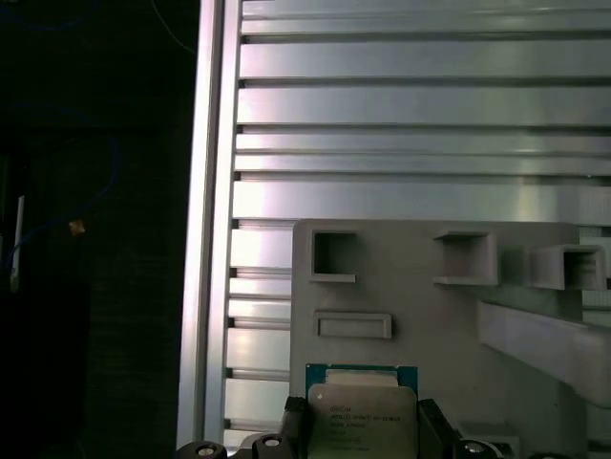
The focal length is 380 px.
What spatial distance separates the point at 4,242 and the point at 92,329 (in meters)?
0.340

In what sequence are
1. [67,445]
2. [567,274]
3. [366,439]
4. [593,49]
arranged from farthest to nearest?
[67,445], [593,49], [567,274], [366,439]

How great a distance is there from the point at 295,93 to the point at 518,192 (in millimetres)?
194

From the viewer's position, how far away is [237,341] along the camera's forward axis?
301mm

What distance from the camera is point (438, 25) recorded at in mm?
304

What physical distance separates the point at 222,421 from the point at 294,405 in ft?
0.658

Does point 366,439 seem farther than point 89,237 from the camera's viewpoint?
No

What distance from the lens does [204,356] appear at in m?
0.305

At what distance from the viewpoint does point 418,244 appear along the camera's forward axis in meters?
0.289

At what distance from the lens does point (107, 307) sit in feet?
3.749

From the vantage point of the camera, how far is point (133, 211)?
3.811 ft

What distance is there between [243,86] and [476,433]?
0.322m

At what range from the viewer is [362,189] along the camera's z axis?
30.0cm

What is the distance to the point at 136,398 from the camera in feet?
3.664

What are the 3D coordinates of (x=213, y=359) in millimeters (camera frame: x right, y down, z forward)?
(-74, 100, 301)

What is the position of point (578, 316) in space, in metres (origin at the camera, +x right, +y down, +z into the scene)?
(0.202, 0.061, 0.277)
